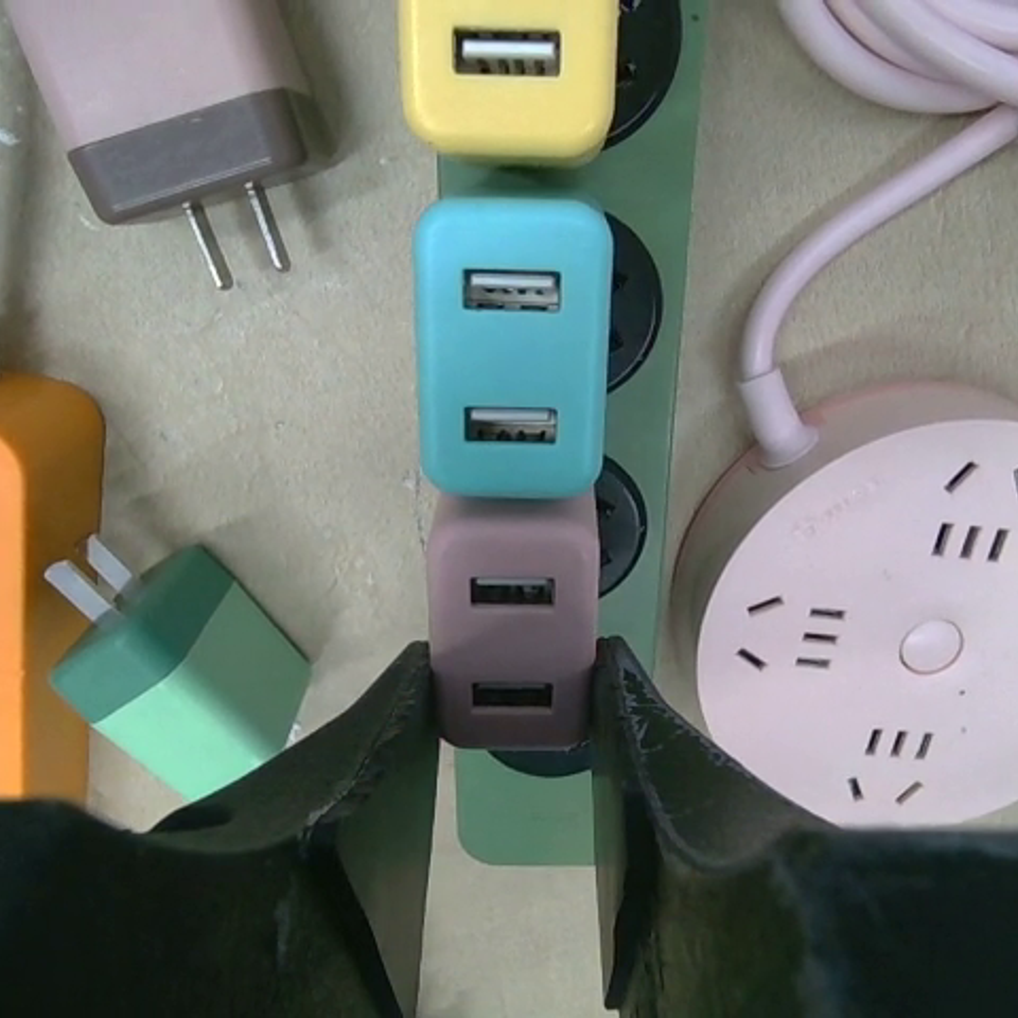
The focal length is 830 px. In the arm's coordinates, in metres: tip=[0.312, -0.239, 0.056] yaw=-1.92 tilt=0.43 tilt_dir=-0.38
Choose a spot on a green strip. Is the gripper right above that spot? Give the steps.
Green strip: pixel (516, 821)
Going straight down, the gripper lands at: (520, 654)
Offset right in the image ≈ -0.003 m
Offset up in the image ≈ -0.066 m
Image right, in the arm's axes = (cos(yaw), sin(yaw)) = (cos(-1.92), sin(-1.92)) = (-0.342, -0.940)
Image up, in the arm's axes = (-sin(yaw), cos(yaw)) = (0.940, -0.342)
Move = offset right · image right + offset up · image up = -0.003 · (-0.342, -0.940) + (-0.066) · (0.940, -0.342) = (-0.061, 0.025) m
New position = tip + move = (0.312, -0.239) + (-0.061, 0.025) = (0.251, -0.214) m
Distance to move = √((-0.061)² + 0.025²) = 0.066 m
Lined up (within 0.02 m)? 0.066 ≥ 0.02, so no
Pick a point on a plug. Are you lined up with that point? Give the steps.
Plug: pixel (510, 270)
Going straight down, the gripper lands at: (520, 654)
Offset right in the image ≈ 0.001 m
Offset up in the image ≈ 0.068 m
Image right, in the arm's axes = (cos(yaw), sin(yaw)) = (cos(-1.92), sin(-1.92)) = (-0.342, -0.940)
Image up, in the arm's axes = (-sin(yaw), cos(yaw)) = (0.940, -0.342)
Move = offset right · image right + offset up · image up = 0.001 · (-0.342, -0.940) + 0.068 · (0.940, -0.342) = (0.064, -0.024) m
New position = tip + move = (0.312, -0.239) + (0.064, -0.024) = (0.376, -0.263) m
Distance to move = √(0.064² + (-0.024)²) = 0.068 m
Lined up (within 0.02 m)? 0.068 ≥ 0.02, so no
